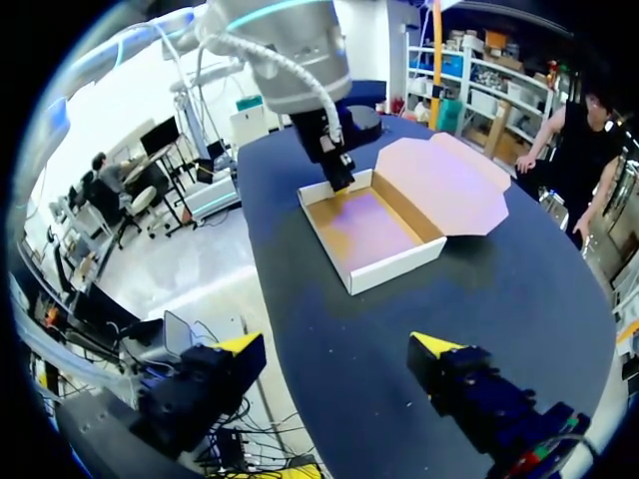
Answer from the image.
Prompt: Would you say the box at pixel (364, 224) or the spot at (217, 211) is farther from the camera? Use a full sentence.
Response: Seen from the camera, of the box at pixel (364, 224) and the spot at (217, 211) the further one is the spot at (217, 211).

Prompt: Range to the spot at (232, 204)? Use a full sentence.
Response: The depth at the spot at (232, 204) is 154.6 cm.

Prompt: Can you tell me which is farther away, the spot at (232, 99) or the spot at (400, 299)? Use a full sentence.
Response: Comparing the spot at (400, 299) and the spot at (232, 99), the more distant object is the spot at (232, 99).

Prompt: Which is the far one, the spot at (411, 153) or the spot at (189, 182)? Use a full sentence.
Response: In this photo, of the spot at (411, 153) and the spot at (189, 182), the more distant one is the spot at (189, 182).

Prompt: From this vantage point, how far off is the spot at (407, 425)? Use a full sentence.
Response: The distance between the lens and the spot at (407, 425) is 15.1 cm.

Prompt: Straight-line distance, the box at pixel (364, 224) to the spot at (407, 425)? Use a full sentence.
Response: distance from the box at pixel (364, 224) to the spot at (407, 425) is roughly 28.4 cm

